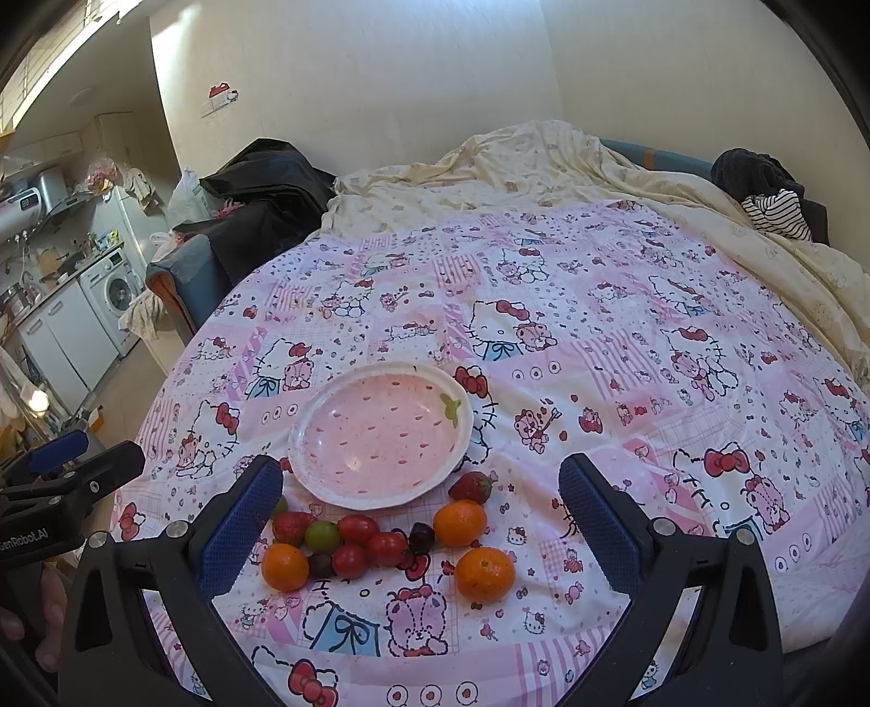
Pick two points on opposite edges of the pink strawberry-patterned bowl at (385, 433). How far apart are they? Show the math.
Real span ≈ 19.6 cm
Edge pixels: (291, 463), (471, 408)
Apparent span = sqrt((471 - 291)^2 + (463 - 408)^2) = 188 px
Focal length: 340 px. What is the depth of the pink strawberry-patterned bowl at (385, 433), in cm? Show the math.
Depth = focal length * real span / apparent span = 340 * 19.6 / 188 = 35.4 cm
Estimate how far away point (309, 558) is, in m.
0.245
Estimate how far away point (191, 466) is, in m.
0.344
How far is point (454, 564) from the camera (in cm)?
23.1
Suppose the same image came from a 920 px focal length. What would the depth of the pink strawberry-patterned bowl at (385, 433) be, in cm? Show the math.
Depth = focal length * real span / apparent span = 920 * 19.6 / 188 = 95.9 cm
